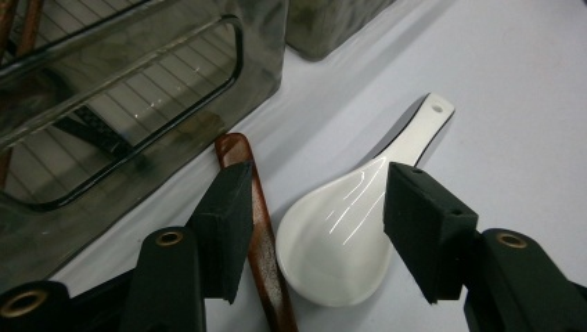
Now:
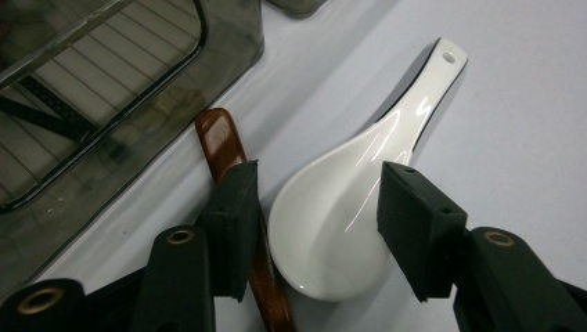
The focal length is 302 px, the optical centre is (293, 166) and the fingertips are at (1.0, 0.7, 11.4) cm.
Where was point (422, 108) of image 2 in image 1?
[415, 150]
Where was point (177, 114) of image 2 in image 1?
[199, 135]
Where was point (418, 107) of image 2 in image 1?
[411, 146]
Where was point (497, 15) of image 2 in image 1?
[478, 78]
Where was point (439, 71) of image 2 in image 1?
[428, 118]
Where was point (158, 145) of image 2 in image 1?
[179, 162]
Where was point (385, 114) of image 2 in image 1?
[382, 151]
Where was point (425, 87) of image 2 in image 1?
[417, 131]
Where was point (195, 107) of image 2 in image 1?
[216, 131]
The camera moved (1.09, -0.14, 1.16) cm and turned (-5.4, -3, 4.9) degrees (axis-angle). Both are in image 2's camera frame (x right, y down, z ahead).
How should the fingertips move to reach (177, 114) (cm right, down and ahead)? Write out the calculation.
Same point in image 1: (199, 135)
Lens distortion: small
Corrected for the turn = (199, 135) rotated by (5.4, 3, -4.9) degrees = (211, 114)
Parallax in x = 211 − 177 = 34 px
Pixels from centre = 211 − 293 = -82 px
Depth = (focal length × move right − pixels from centre × move ahead) ÷ parallax = (302 × 1.09 − (-82) × 1.16) ÷ 34 = (329.18 − (-95.12)) ÷ 34 = 424.3 ÷ 34 = 12.5 cm
Right of the camera = (x − centre x) × depth ÷ focal length = (177 − 293) × 12.5 ÷ 302 = -4.8 cm
Down from the camera = (y − centre y) × depth ÷ focal length = (114 − 166) × 12.5 ÷ 302 = -2.2 cm
From the fingertips = (right, down, depth) − fingertips = (-4.8, -2.2, 12.5) − (1.0, 0.7, 11.4) = (-5.8, -2.9, 1.1) cm
Between the fingers? no
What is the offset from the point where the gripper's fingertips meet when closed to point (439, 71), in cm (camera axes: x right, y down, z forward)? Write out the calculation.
Same point in image 1: (428, 118)
Lens distortion: small, but the point shifts too little to triangulate reliably
Estimated depth ≈ 13.5 cm
Right of the camera = (x − centre x) × depth ÷ focal length = (439 − 293) × 13.5 ÷ 302 = 6.5 cm
Down from the camera = (y − centre y) × depth ÷ focal length = (71 − 166) × 13.5 ÷ 302 = -4.2 cm
From the fingertips = (right, down, depth) − fingertips = (6.5, -4.2, 13.5) − (1.0, 0.7, 11.4) = (5.5, -4.9, 2.1) cm
Between the fingers? no
